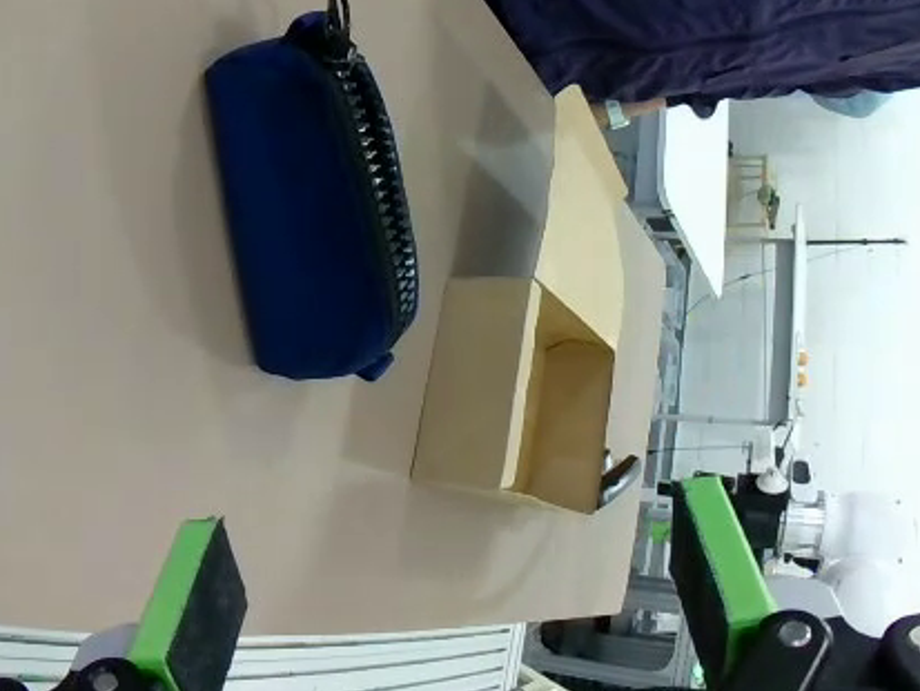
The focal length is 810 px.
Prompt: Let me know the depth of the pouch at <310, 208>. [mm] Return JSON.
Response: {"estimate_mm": 460}

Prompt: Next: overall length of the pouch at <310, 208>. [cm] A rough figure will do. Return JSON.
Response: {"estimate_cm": 20}

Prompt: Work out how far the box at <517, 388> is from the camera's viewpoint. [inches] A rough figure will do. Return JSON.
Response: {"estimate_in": 26}

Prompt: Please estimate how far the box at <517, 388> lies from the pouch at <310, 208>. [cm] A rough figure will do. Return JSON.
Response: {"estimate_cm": 27}

